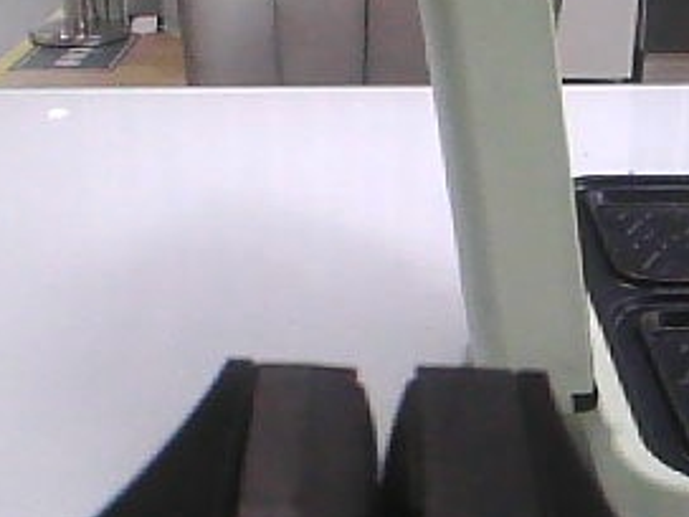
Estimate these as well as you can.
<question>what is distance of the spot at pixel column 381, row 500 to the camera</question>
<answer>Around 0.101 m.</answer>
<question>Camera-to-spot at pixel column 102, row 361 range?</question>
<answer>Around 0.563 m.</answer>
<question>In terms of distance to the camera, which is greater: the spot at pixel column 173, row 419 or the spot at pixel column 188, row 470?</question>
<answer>The spot at pixel column 173, row 419.</answer>
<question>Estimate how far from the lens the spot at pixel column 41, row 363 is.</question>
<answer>Around 0.561 m.</answer>
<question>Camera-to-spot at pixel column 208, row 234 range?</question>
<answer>Around 0.690 m.</answer>
